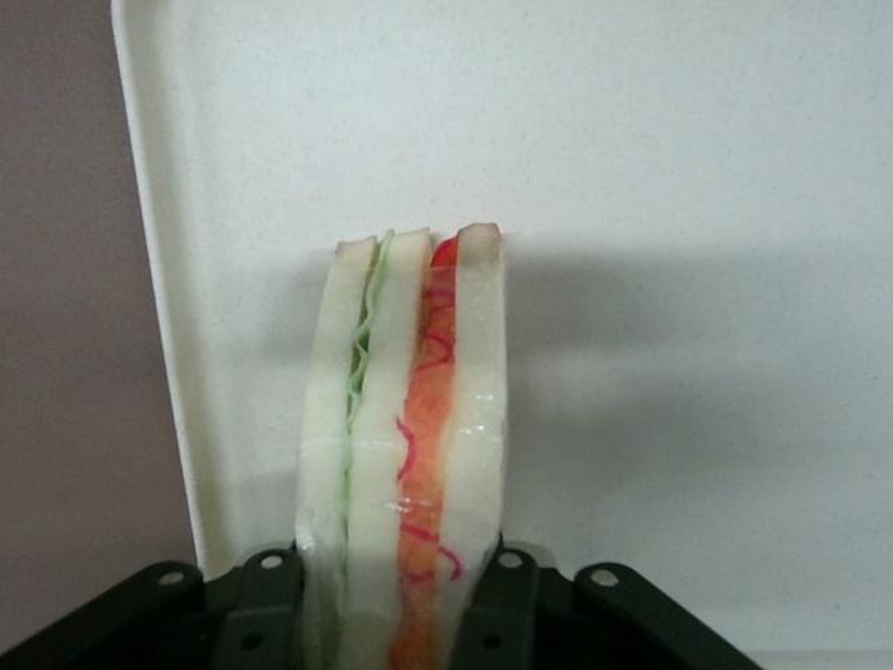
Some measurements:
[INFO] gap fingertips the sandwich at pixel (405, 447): 2.1 inches
